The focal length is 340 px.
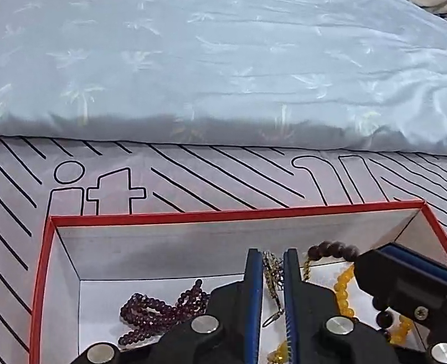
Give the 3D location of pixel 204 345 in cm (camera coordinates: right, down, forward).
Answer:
(-0.6, 3.9, 7.5)

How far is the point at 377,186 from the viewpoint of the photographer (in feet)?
0.973

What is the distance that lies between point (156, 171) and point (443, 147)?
31.6 cm

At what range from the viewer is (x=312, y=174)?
0.975 ft

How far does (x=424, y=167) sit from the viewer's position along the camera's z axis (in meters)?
0.328

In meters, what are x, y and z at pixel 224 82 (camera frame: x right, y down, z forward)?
(0.000, -0.095, 0.318)

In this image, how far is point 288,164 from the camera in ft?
0.992

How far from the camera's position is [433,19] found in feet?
2.681

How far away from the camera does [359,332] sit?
0.234ft

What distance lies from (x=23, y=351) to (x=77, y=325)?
0.132ft

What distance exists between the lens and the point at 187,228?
0.575 ft

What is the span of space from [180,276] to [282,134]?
0.516 feet

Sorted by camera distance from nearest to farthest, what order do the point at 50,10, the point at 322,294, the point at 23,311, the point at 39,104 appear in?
the point at 322,294 → the point at 23,311 → the point at 39,104 → the point at 50,10

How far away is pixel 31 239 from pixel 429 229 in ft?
0.893

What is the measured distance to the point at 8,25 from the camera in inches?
13.83

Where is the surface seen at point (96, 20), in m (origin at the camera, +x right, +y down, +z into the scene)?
(-0.169, -0.202, 0.380)

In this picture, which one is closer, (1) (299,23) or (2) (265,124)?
(2) (265,124)

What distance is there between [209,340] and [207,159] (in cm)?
22.5

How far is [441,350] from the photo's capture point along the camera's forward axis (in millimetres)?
58

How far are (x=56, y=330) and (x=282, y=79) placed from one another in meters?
0.303

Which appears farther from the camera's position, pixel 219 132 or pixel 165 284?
pixel 219 132

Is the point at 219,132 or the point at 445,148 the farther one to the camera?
the point at 445,148

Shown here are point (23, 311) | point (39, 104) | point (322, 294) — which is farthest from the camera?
point (39, 104)
